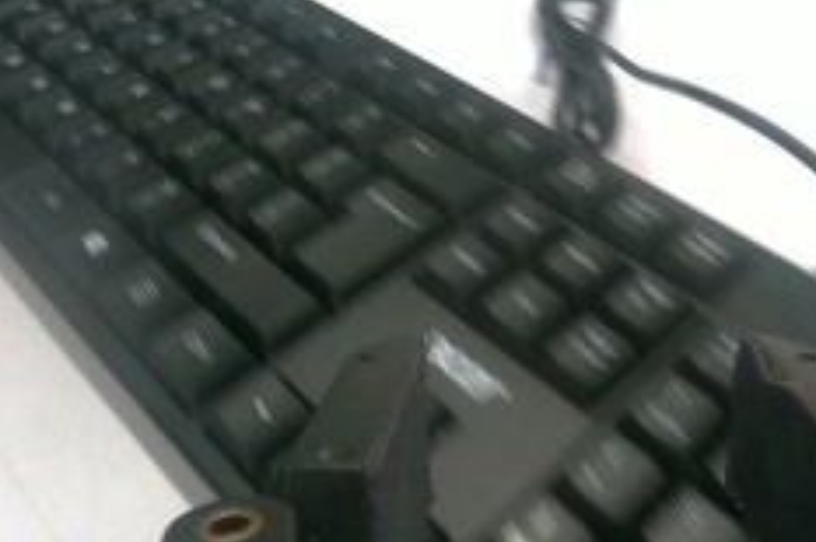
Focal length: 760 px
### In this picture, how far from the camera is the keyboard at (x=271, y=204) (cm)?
19.0cm

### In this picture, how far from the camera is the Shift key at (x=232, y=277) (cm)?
17.5cm

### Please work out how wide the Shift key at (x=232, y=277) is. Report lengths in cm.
1.7cm

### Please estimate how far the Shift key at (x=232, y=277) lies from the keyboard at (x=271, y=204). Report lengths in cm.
2.5cm

